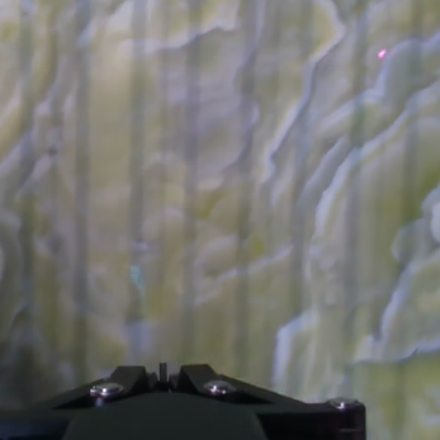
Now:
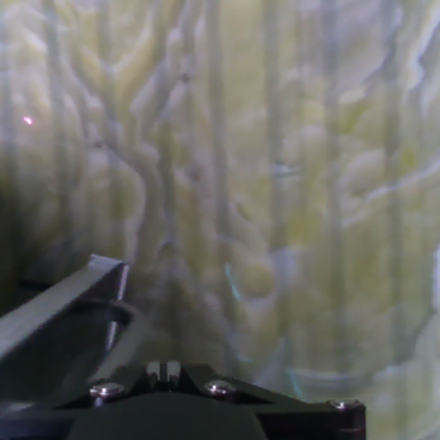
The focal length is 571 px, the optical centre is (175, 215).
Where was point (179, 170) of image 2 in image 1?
[40, 240]
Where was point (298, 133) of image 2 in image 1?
[158, 214]
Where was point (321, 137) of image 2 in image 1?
[180, 219]
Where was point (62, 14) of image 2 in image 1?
out of view
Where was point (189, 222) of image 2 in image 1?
[47, 293]
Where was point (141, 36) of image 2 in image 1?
[9, 104]
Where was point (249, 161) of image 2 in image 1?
[110, 237]
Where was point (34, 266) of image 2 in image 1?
out of view
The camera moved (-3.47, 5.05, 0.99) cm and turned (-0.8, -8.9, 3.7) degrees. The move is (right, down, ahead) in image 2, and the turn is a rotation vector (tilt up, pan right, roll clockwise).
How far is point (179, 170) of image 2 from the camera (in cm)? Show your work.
Match in image 1: (40, 240)
Lens distortion: small
Corrected for the turn = (40, 240) rotated by (0.8, 8.9, -3.7) degrees = (133, 237)
Parallax in y = 237 - 170 = 67 px
Pixels from centre = 237 - 215 = 22 px
Depth = (focal length × move down - pixels from centre × move ahead) / parallax = (571 × 5.05 - 22 × 0.99) / 67 = (2883.55 - 21.78) / 67 = 2861.77 / 67 = 42.7 cm
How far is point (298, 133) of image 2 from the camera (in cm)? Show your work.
Match in image 1: (158, 214)
Lens distortion: small
Corrected for the turn = (158, 214) rotated by (0.8, 8.9, -3.7) degrees = (247, 204)
Parallax in y = 204 - 133 = 71 px
Pixels from centre = 204 - 215 = -11 px
Depth = (focal length × move down - pixels from centre × move ahead) / parallax = (571 × 5.05 - (-11) × 0.99) / 71 = (2883.55 - (-10.89)) / 71 = 2894.44 / 71 = 40.8 cm
